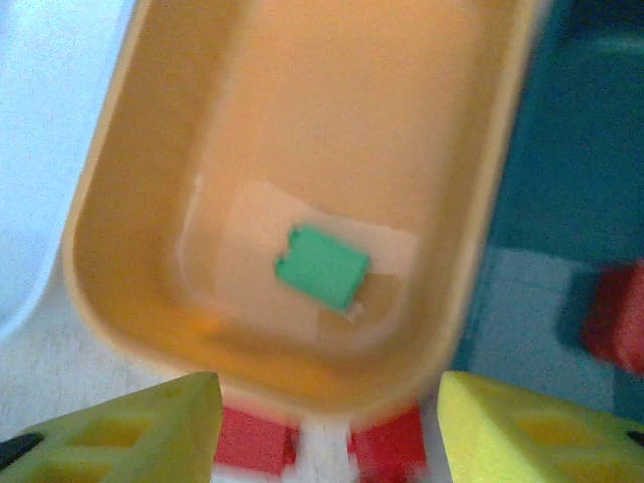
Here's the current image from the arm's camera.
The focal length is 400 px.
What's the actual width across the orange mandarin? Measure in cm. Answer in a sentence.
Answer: I'd need a view that shows the orange mandarin, and this one doesn't.
